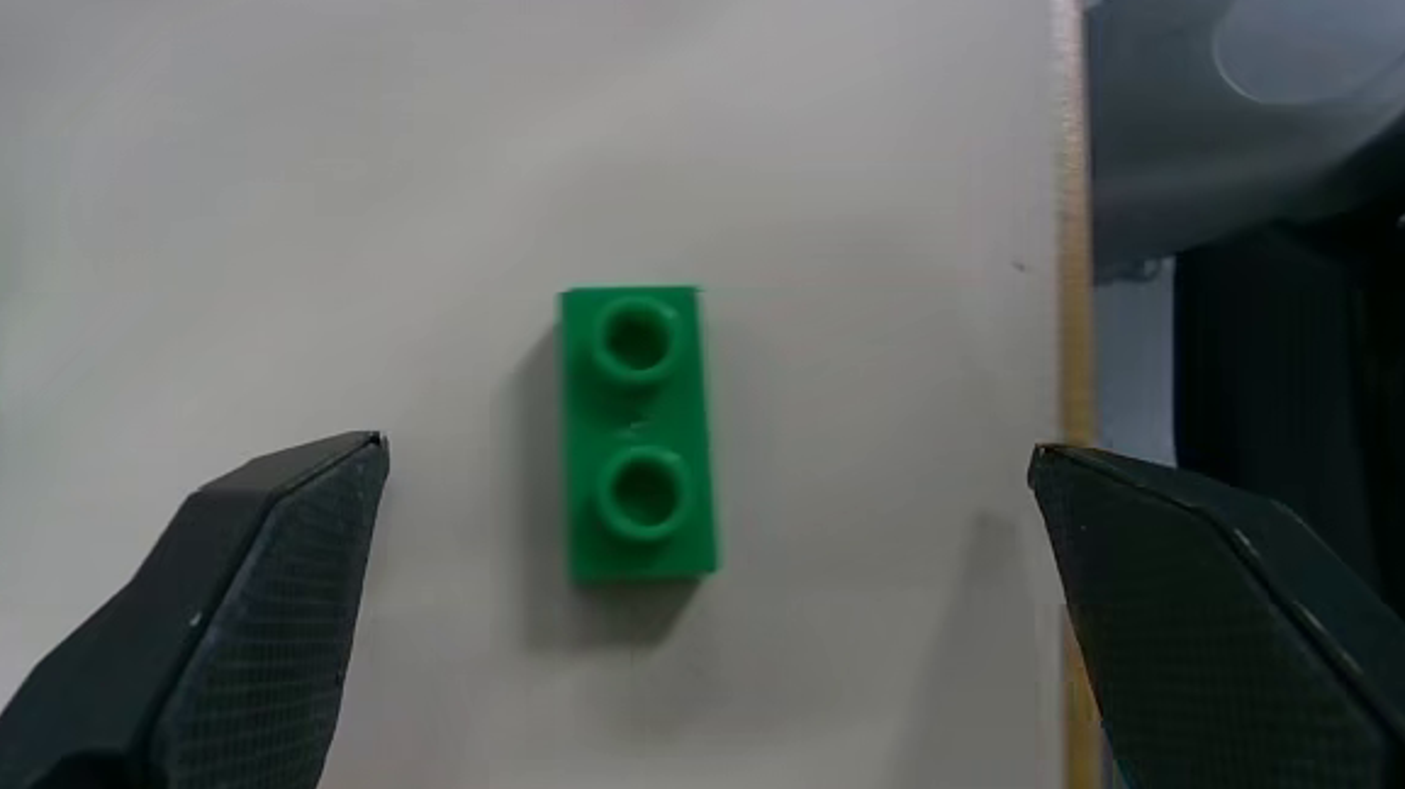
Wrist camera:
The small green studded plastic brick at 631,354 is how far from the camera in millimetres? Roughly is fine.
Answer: 110 mm
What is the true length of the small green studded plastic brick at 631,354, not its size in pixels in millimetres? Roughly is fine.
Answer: 32 mm
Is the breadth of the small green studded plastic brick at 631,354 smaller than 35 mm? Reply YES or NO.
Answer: YES
